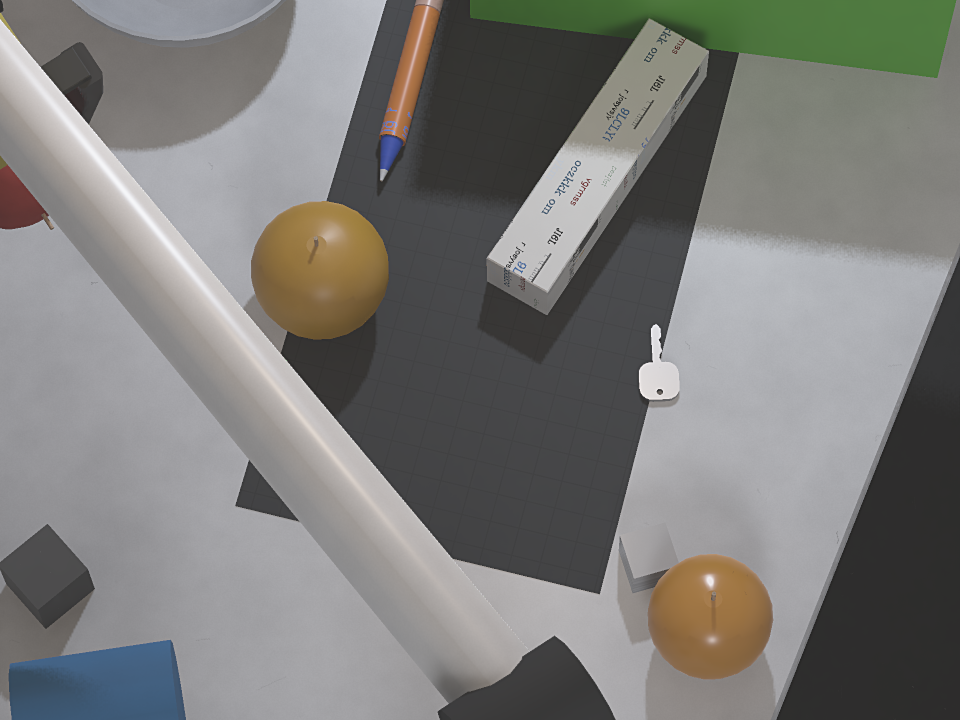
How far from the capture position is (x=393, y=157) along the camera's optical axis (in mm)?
2247

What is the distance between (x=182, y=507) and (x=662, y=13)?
433 mm

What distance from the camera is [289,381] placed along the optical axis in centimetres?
160.2

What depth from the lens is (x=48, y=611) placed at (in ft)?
6.977

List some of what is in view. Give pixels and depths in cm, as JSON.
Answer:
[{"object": "cube", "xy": [46, 576], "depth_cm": 211.9}, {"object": "block", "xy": [647, 556], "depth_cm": 213.0}]

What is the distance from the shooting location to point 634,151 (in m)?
2.217

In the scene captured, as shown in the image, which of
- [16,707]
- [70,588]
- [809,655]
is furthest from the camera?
[809,655]

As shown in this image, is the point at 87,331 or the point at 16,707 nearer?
the point at 16,707

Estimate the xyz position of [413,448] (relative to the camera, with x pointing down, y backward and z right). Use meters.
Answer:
(0.054, -2.187, -0.041)

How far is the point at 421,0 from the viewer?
2.282m

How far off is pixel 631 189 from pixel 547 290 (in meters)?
0.107

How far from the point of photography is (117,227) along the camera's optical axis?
64.69 inches

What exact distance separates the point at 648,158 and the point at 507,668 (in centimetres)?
77.4

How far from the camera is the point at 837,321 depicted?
2.215 metres

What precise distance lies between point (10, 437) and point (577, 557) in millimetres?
355

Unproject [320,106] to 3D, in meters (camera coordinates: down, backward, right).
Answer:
(-0.161, -2.273, -0.101)

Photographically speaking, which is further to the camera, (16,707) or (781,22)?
(781,22)

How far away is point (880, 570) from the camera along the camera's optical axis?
2.913 m
